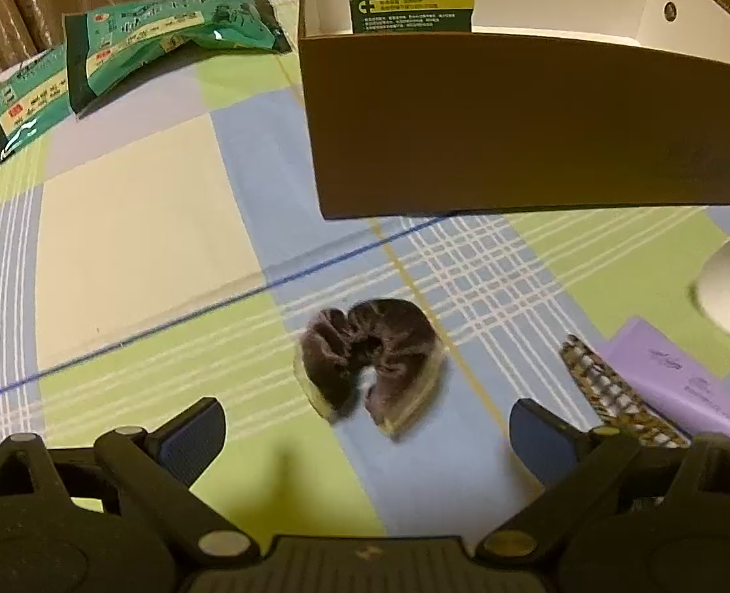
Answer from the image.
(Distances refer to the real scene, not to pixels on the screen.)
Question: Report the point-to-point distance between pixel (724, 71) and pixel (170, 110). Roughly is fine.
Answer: 0.39 metres

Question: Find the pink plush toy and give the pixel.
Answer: not found

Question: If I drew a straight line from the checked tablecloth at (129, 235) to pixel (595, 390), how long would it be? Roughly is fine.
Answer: 0.28 metres

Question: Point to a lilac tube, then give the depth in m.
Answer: (699, 385), 0.20 metres

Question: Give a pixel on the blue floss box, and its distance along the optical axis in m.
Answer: can't see any blue floss box

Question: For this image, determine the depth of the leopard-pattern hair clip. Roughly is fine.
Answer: 0.21 metres

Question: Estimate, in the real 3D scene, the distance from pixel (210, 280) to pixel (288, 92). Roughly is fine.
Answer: 0.18 metres

